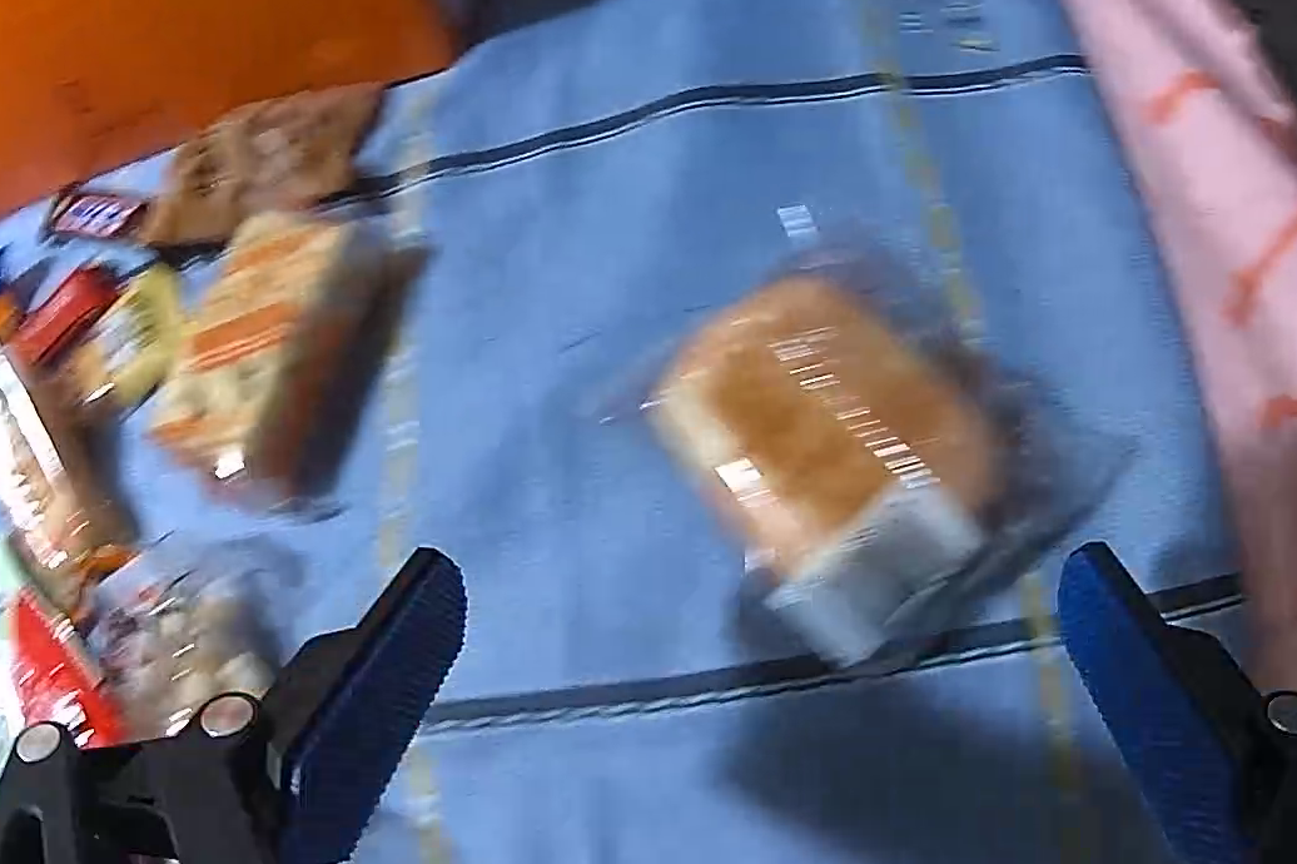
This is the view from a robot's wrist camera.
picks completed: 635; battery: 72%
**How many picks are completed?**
635 picks have been completed.

**Planning a pinch grasp on the wrapped brown bun at column 824, row 438: how wide is it? Use mm.**
63 mm

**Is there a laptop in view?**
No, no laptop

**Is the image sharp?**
No, it's motion-blurred

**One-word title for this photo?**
Snacks

